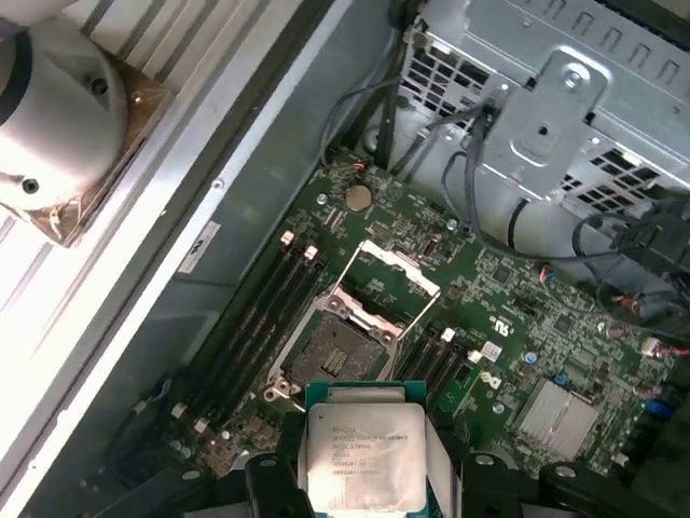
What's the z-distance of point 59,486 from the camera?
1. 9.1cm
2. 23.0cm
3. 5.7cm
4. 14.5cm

2

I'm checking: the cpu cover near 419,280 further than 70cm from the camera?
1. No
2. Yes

1

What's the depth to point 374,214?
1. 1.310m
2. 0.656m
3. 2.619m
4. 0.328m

4

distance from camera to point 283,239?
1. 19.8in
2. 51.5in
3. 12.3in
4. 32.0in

3

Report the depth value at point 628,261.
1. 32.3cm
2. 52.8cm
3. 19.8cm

1

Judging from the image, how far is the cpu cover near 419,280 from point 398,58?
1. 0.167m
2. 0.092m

1

